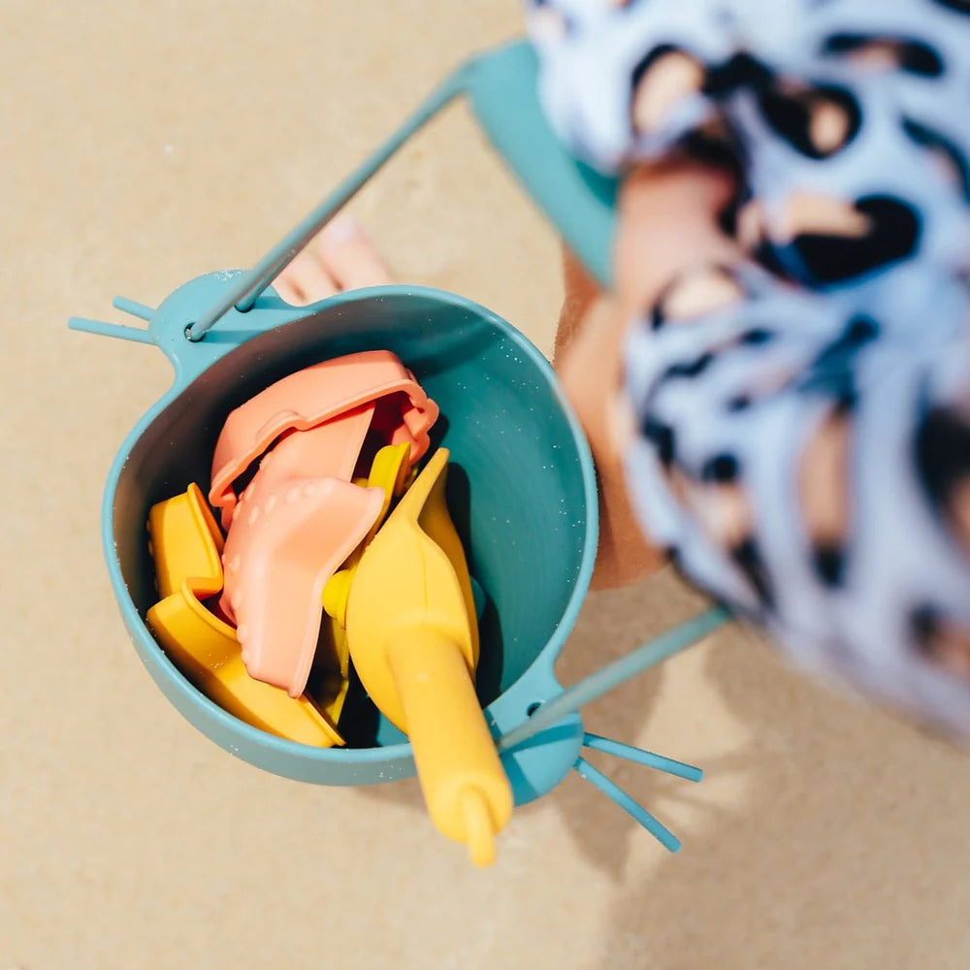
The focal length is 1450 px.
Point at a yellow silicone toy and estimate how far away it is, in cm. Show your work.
Location: (431, 661)
Edges: (399, 503), (477, 864)
Apparent span = √((477 - 399)² + (864 - 503)²) = 369 px
True span ≈ 12.5 cm
Depth = focal length × true span / apparent span = 1450 × 12.5 / 369 = 49.1 cm
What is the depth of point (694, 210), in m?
0.389
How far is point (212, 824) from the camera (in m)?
0.642
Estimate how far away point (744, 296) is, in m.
0.376
